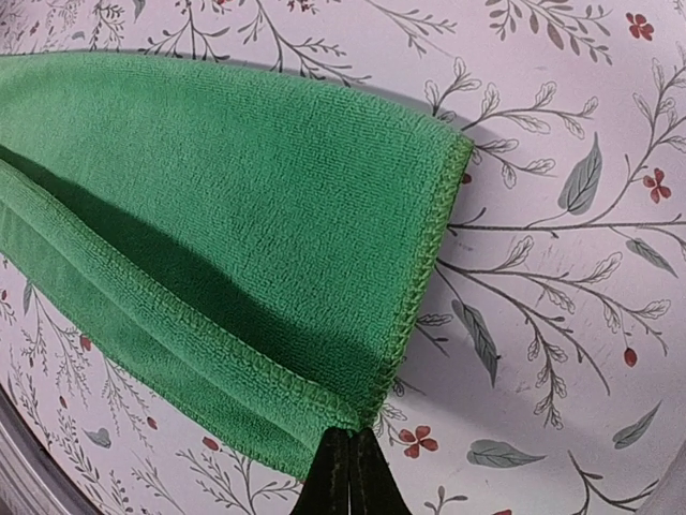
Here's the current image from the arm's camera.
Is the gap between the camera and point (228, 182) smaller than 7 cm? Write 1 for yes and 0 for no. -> 0
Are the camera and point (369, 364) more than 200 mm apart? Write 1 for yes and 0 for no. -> 0
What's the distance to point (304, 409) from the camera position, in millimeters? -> 100 mm.
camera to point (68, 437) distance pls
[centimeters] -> 17.2 cm.
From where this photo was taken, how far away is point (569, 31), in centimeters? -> 11.7 cm.
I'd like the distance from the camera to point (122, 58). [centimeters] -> 16.2 cm.
